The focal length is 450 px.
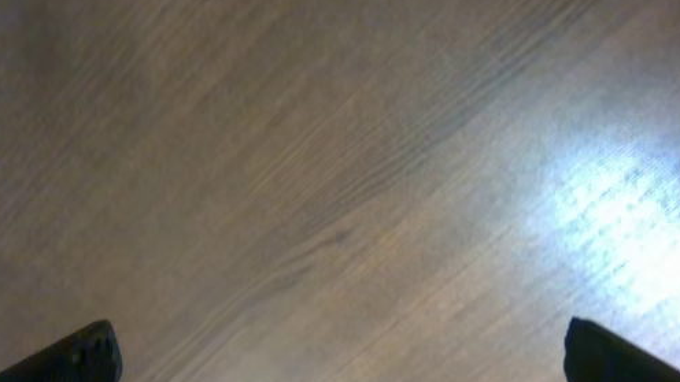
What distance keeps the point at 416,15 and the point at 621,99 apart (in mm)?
142

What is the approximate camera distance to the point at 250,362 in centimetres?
33.5

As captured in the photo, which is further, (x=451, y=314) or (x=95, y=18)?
(x=451, y=314)

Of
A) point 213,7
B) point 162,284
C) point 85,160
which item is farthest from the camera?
point 162,284

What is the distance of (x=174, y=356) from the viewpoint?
0.334 m

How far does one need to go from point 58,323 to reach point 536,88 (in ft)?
1.235

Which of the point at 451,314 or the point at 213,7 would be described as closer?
the point at 213,7

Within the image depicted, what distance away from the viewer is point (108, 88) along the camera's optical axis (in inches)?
11.16

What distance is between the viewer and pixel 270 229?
308mm

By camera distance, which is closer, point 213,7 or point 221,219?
point 213,7

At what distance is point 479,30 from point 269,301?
0.757 feet

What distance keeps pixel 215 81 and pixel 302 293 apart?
0.158 meters

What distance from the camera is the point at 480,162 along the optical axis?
29.5 centimetres

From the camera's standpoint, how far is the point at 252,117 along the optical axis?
0.945 feet

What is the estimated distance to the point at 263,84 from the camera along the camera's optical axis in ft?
0.927

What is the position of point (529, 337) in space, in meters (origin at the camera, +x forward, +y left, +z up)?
(0.328, -0.139, -0.107)

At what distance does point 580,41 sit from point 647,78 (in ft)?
0.165

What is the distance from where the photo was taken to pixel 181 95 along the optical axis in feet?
0.933

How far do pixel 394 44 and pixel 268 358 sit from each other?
241 millimetres

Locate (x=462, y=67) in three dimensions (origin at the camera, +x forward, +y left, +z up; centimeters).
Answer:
(27.9, -7.7, 7.8)

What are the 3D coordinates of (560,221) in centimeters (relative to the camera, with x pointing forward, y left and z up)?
(30.5, -15.0, -2.0)

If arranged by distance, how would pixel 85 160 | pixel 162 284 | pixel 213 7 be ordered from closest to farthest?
pixel 213 7 < pixel 85 160 < pixel 162 284

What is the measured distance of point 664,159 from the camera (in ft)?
0.964
